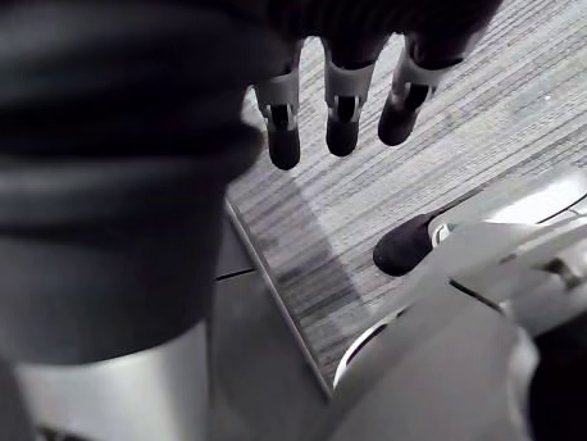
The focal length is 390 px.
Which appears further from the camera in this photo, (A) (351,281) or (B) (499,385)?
(A) (351,281)

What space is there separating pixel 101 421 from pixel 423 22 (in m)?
0.091

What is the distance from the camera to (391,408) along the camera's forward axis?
74 millimetres

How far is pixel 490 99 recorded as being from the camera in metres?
0.538

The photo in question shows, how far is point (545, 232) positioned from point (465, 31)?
49 millimetres

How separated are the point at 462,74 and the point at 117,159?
0.601m

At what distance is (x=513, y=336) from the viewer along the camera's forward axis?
7.1 centimetres

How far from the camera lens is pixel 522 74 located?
0.522 metres

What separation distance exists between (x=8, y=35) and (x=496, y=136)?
0.593 meters

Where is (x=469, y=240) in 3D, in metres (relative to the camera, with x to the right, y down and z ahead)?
(0.056, 0.006, 0.123)

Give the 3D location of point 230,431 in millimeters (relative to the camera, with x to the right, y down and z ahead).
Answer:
(-41, 135, 240)

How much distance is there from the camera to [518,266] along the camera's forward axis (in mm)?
84

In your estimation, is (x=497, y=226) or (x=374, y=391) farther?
(x=497, y=226)

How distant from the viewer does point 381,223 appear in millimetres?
601

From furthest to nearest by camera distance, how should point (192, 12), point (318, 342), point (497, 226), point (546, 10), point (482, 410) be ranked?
point (318, 342) → point (546, 10) → point (497, 226) → point (482, 410) → point (192, 12)

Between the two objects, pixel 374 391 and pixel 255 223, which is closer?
pixel 374 391

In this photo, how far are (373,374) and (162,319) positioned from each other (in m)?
0.050

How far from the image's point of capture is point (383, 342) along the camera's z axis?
9.1 centimetres

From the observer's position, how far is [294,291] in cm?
66.3

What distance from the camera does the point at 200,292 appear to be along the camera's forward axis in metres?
0.065

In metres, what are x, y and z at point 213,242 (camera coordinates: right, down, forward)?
(-0.014, 0.004, 0.066)

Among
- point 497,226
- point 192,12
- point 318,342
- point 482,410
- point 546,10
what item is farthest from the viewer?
point 318,342

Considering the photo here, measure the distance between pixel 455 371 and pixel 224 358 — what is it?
0.231 m
